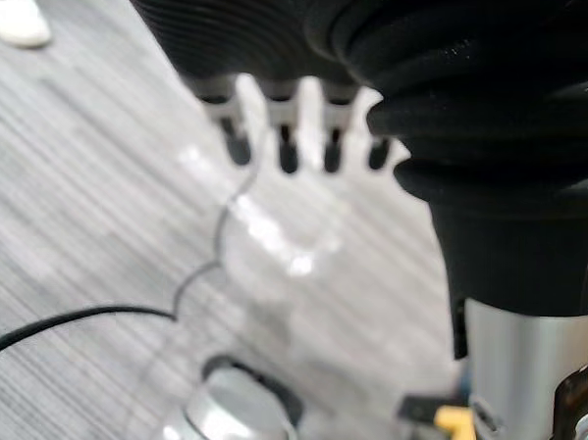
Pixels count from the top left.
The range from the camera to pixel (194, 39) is 8.1 cm.
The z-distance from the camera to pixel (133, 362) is 44.9 cm.
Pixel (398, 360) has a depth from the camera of 57.4 cm.
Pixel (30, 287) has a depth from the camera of 45.0 cm.
